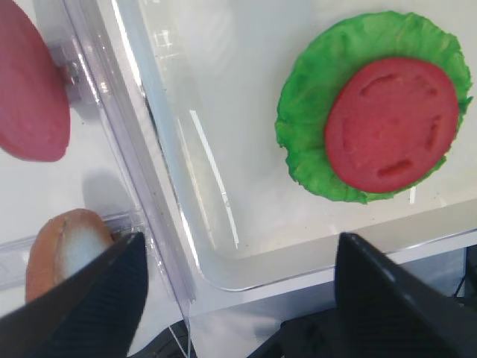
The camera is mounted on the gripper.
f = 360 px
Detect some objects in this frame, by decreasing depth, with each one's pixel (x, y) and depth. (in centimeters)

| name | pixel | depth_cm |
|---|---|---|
| clear plastic container | [106, 168] | 24.2 |
| clear plastic container | [214, 73] | 22.5 |
| green lettuce leaf | [320, 73] | 21.1 |
| red oval toy food | [396, 118] | 20.7 |
| red oval toy food | [35, 121] | 16.5 |

